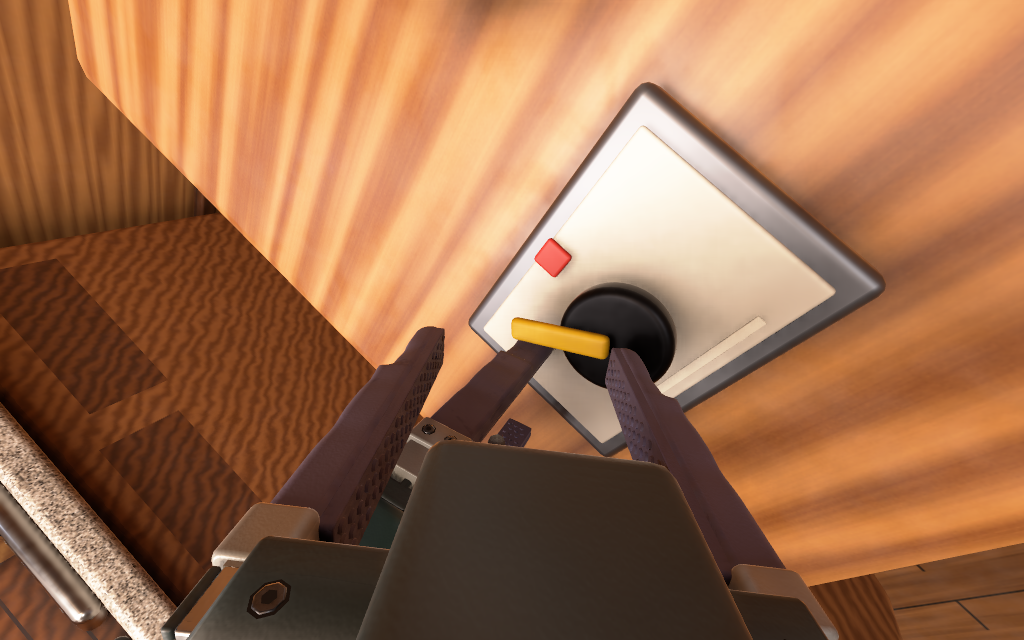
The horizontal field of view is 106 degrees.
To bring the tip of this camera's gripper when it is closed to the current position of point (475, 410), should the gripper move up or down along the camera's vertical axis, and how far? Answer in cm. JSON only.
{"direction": "down", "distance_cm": 2.1}

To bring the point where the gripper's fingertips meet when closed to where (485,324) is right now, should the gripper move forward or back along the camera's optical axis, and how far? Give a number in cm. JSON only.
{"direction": "forward", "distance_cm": 8.3}

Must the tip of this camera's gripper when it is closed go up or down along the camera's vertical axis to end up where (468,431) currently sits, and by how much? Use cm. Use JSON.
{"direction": "down", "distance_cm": 2.6}

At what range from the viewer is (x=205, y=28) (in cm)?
29.6

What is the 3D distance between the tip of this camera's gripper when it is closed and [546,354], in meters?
0.05

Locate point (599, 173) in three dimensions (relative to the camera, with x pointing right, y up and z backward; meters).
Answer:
(0.041, 0.068, -0.182)

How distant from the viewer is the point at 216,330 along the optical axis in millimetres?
1281

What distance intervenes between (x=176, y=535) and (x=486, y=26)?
1.27m

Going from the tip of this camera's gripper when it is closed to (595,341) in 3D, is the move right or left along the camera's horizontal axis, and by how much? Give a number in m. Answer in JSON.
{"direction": "right", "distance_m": 0.032}

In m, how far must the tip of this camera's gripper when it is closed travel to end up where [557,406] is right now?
0.09

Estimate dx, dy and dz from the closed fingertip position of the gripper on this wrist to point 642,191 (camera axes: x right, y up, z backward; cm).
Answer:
(5.2, 7.2, -0.4)

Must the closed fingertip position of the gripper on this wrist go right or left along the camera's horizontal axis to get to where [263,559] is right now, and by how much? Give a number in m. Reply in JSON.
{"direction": "left", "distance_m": 0.041}

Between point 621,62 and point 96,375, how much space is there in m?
1.48

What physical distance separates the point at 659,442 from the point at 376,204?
0.837ft

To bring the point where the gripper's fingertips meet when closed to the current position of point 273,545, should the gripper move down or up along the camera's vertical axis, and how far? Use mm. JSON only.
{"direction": "down", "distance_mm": 17}

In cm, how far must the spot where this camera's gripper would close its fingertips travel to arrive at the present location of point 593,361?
4.0

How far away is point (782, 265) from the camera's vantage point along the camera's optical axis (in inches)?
6.24

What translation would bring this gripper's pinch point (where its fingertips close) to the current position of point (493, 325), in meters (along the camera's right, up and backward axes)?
(-0.018, 0.012, -0.075)

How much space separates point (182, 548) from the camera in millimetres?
926

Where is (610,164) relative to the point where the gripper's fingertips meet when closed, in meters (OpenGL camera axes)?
(0.038, 0.085, -0.008)
